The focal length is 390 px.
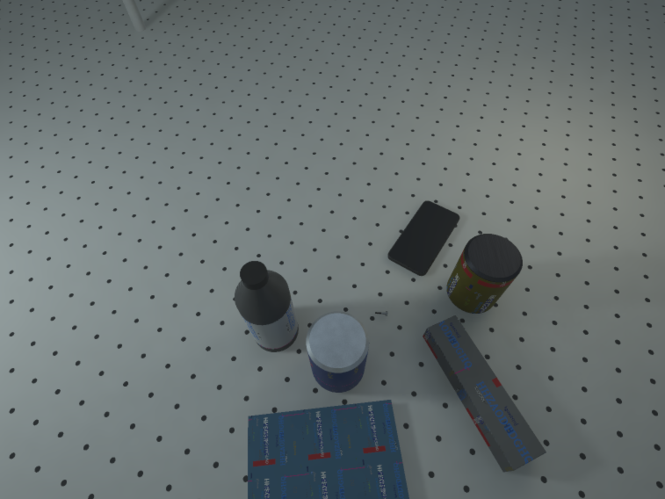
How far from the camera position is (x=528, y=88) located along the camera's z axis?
0.86 metres

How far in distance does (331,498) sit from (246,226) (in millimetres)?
426

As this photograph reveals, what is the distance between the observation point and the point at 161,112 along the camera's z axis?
2.779 ft

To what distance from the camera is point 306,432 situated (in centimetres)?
49.0

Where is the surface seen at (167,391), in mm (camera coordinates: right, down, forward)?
(-227, 195, 531)

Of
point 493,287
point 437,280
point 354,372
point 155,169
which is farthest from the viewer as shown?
point 155,169

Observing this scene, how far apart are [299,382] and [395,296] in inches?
7.56

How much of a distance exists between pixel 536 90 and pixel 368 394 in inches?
29.54

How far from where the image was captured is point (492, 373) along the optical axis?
0.50m

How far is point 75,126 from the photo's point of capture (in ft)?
2.71

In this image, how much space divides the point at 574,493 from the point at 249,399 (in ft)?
1.34

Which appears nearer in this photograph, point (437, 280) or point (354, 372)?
point (354, 372)

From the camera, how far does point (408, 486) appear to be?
46.9 cm

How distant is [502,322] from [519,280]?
0.08m

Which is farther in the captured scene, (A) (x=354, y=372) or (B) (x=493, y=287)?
(B) (x=493, y=287)

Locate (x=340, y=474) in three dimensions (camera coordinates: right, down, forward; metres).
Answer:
(0.009, 0.269, 0.465)

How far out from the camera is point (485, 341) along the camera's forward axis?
0.56m

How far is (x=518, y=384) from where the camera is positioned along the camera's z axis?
1.736ft

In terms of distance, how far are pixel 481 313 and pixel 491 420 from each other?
16.0 centimetres

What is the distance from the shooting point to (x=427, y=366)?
0.54 metres

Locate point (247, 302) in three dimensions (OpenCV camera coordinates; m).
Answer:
(-0.098, 0.061, 0.445)

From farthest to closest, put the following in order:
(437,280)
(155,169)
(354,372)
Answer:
(155,169) > (437,280) > (354,372)

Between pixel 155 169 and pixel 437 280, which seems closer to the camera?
pixel 437 280
